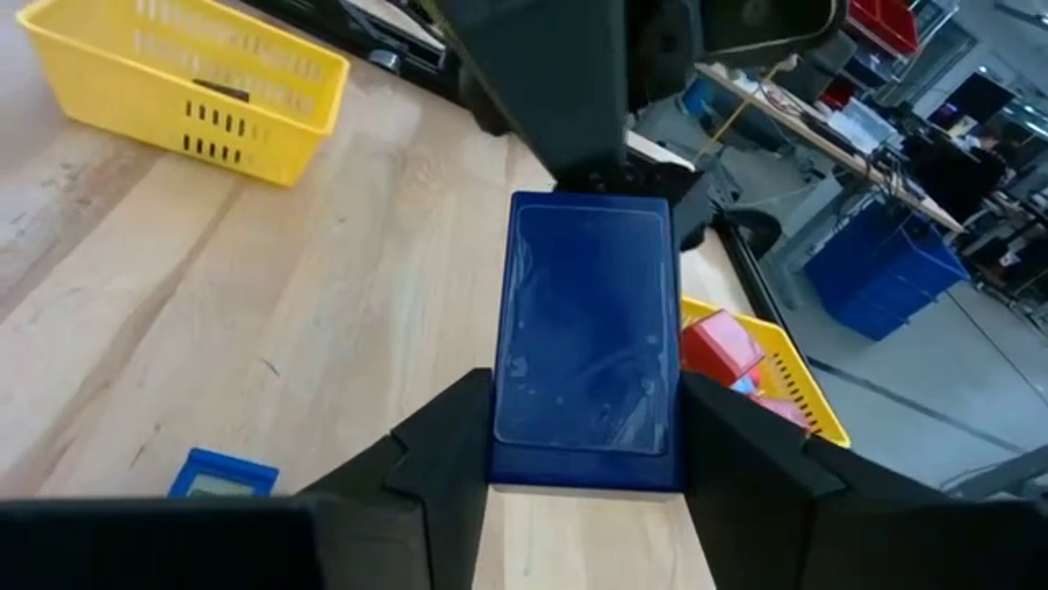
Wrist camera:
Raising the minimum range of a depth filter until one of the blue block seen at 587,366 or the red plug block seen at 722,353 is dropped, which goes first? -> the blue block
If a torch held at the camera lights two identical objects, which ends up lit more strongly, the red plug block seen at 722,353 or the blue block seen at 587,366? -> the blue block
